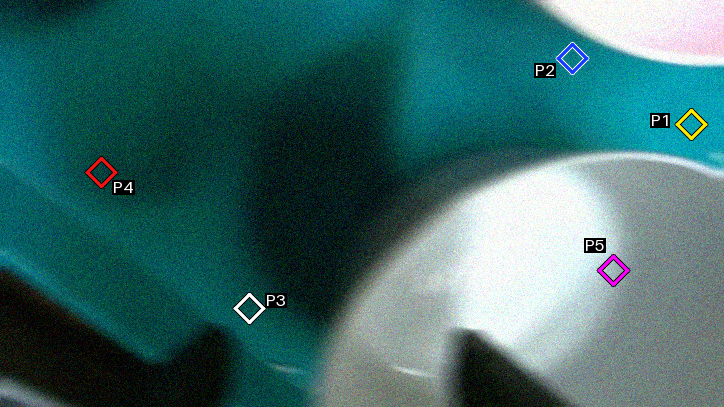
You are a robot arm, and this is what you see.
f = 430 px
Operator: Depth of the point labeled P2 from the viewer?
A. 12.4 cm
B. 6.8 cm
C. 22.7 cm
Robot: A
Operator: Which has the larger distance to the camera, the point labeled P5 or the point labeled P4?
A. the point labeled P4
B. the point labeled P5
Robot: B
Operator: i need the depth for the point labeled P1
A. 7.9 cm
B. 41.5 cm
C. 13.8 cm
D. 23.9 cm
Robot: C
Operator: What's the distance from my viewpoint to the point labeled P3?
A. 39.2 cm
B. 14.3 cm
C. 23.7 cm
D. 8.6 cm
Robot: B
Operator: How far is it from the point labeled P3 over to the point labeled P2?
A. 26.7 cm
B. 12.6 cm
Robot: B
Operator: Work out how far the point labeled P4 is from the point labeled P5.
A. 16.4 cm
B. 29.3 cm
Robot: A
